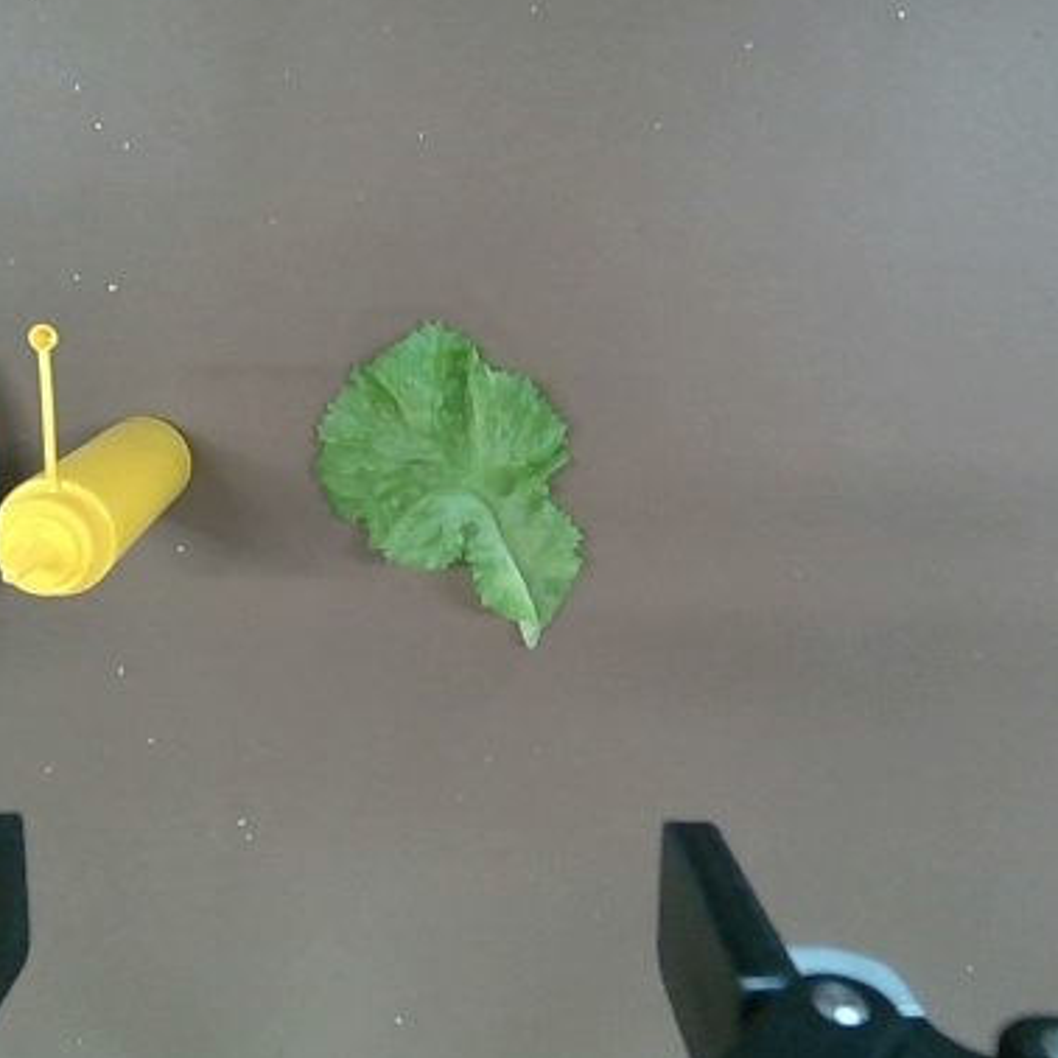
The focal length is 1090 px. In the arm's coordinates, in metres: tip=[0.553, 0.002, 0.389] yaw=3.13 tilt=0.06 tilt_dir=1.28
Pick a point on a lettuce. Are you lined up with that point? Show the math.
Lettuce: pixel (452, 474)
Where the gripper would land: (407, 440)
Gap right in the picture ~ 0.022 m
Gap up in the picture ~ -0.017 m
Picture right, in the arm's axes = (cos(yaw), sin(yaw)) = (cos(3.13), sin(3.13)) = (-1.000, 0.012)
Picture up, in the arm's axes = (-sin(yaw), cos(yaw)) = (-0.012, -1.000)
Move = gap right * picture right + gap up * picture up = 0.022 * (-1.000, 0.012) + (-0.017) * (-0.012, -1.000) = (-0.022, 0.017) m
New position = tip + move = (0.553, 0.002) + (-0.022, 0.017) = (0.531, 0.019) m
Distance to move = sqrt((-0.022)**2 + 0.017**2) = 0.028 m
Lined up (within 0.02 m)? 0.028 >= 0.02, so no
